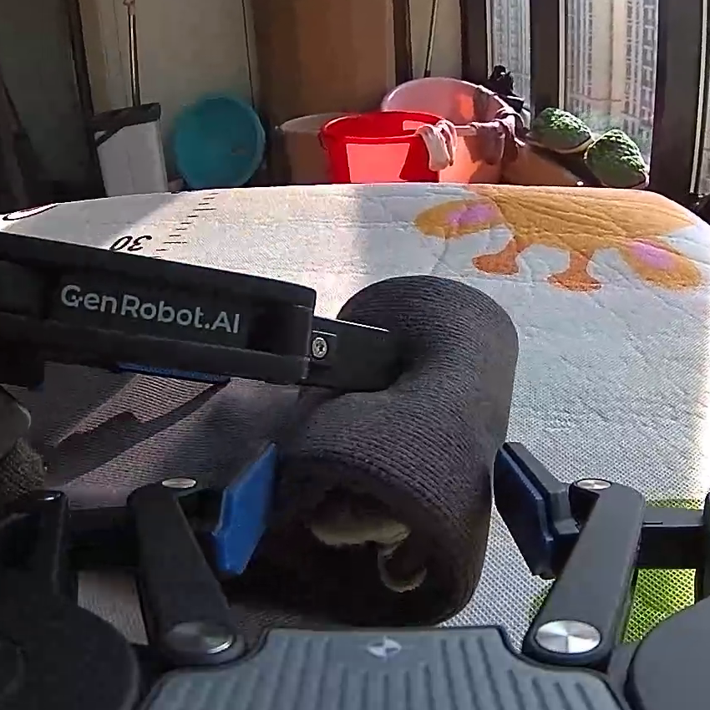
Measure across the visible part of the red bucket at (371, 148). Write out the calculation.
Actual size ≈ 26.2 cm
Edges: (324, 147), (425, 147)
Apparent size = 425 - 324 = 101 px
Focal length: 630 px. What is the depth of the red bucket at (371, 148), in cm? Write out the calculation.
Depth = focal length * actual size / apparent size = 630 * 26.2 / 101 = 163.4 cm
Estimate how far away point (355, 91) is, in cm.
209.3
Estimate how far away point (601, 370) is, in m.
0.278
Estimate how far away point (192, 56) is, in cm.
214.9
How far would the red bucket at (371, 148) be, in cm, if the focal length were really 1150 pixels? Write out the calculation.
Depth = focal length * actual size / apparent size = 1150 * 26.2 / 101 = 298.3 cm
